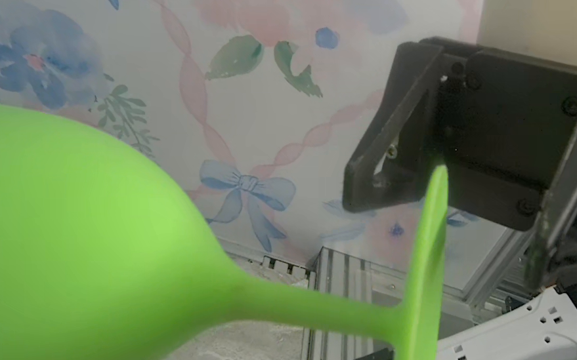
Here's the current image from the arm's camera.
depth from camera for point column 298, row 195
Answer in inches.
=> Point column 298, row 195 sits about 27.7 in away.
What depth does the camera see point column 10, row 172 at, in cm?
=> About 12.3 cm.
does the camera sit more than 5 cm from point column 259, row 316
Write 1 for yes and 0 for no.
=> 1
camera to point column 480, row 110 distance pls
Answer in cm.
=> I'd say 17.2 cm.
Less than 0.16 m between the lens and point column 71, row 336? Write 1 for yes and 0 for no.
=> 1
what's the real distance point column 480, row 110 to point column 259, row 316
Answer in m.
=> Somewhere around 0.117 m.
